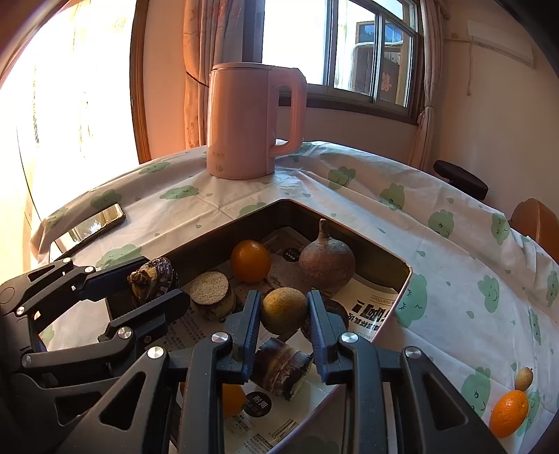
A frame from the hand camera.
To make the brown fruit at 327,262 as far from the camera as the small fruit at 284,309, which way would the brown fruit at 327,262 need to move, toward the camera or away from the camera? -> toward the camera
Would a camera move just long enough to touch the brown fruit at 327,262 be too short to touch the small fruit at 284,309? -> no
